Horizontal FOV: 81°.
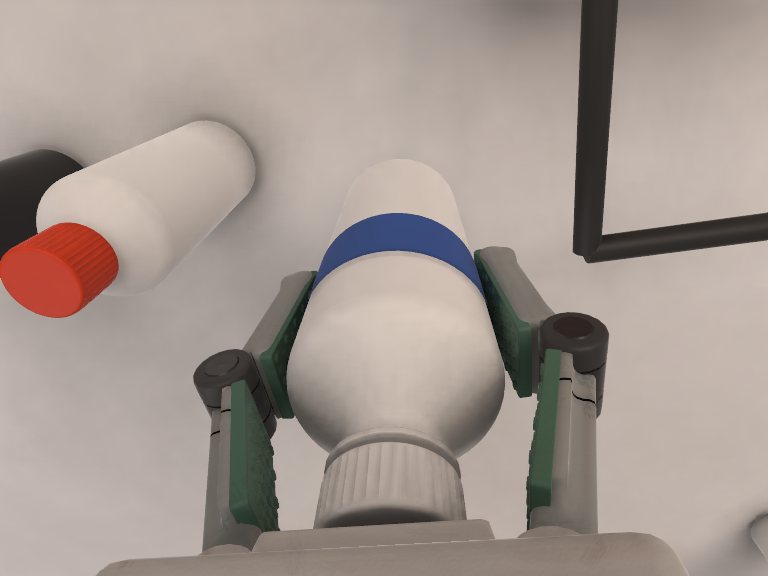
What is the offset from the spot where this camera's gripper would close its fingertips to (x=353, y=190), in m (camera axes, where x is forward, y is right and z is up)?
(0.037, -0.019, 0.048)

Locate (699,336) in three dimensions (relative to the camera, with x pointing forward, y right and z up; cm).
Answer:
(34.0, 23.9, -3.7)

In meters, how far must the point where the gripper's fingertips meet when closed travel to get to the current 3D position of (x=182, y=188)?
0.11

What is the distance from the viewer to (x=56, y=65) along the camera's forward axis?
0.26m

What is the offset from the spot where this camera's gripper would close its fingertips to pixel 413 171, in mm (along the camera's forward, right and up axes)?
(34, 7, 55)

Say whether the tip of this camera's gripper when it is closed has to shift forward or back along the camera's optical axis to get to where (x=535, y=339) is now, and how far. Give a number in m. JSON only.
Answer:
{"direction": "back", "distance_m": 0.041}

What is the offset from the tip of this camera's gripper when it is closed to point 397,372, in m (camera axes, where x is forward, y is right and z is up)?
(-0.063, -0.002, -0.013)

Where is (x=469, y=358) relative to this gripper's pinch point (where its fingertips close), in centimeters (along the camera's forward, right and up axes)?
(-5.8, 1.4, -1.1)

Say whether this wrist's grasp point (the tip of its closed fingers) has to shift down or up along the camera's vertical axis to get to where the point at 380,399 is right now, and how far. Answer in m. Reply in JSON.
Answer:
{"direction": "down", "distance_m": 0.018}

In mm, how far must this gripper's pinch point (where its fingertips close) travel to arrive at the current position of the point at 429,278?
49

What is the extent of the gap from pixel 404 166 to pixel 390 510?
15.3cm

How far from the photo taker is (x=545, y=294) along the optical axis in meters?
0.33

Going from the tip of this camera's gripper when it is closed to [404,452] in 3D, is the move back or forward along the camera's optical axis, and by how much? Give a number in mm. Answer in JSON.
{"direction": "back", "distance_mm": 77}

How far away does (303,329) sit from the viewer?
109 mm

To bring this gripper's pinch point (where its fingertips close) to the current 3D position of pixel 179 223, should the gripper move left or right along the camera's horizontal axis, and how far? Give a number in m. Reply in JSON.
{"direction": "left", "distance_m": 0.092}

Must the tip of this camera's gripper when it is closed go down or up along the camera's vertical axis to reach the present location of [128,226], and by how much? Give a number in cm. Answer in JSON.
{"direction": "up", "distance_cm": 2.8}

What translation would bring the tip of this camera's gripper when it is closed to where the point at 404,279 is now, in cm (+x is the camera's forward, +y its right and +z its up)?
(-5.0, 0.0, 0.7)

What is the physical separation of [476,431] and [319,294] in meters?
0.05

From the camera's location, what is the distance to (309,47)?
0.834 ft

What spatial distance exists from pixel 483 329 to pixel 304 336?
0.139 feet
